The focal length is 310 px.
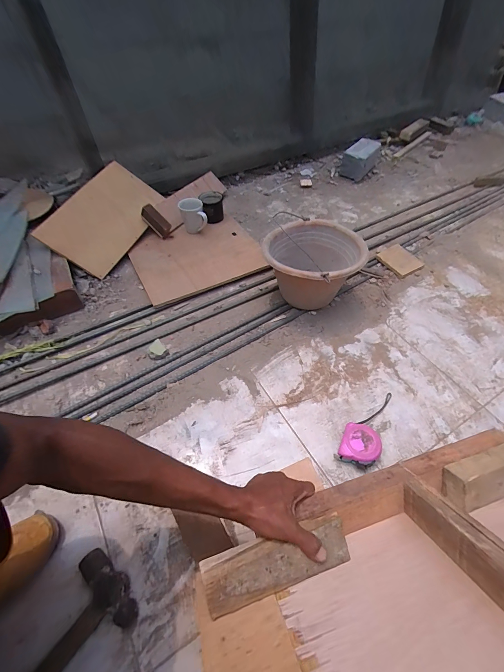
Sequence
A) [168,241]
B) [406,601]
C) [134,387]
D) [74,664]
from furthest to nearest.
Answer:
[168,241] > [134,387] > [74,664] > [406,601]

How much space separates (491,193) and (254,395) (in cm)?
137.8

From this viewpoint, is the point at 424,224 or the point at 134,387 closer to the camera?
the point at 134,387

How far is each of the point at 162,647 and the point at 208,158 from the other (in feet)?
5.23

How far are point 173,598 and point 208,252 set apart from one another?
34.97 inches

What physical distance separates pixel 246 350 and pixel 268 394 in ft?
0.46

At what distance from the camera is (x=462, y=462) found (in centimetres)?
46.6

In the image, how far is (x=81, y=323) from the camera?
2.874 feet

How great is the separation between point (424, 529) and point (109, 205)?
1236 mm

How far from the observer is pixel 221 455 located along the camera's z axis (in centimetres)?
63.3

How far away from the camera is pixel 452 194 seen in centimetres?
129.0

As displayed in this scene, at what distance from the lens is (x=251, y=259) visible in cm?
100.1

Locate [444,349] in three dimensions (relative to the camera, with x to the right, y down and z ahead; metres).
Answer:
(0.503, 0.036, 0.799)

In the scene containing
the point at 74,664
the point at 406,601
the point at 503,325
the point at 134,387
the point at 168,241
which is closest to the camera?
the point at 406,601

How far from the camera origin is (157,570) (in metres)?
0.52

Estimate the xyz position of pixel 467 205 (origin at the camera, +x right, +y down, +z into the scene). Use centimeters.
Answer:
(87.0, -52.8, 123.7)

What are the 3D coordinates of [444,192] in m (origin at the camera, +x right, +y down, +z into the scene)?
(0.819, -0.612, 1.303)

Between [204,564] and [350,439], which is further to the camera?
[350,439]

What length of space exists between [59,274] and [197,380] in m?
0.55

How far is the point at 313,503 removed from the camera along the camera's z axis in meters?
0.43

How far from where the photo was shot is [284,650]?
1.054 feet

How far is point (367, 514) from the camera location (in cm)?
43.9

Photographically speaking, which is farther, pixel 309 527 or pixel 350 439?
pixel 350 439
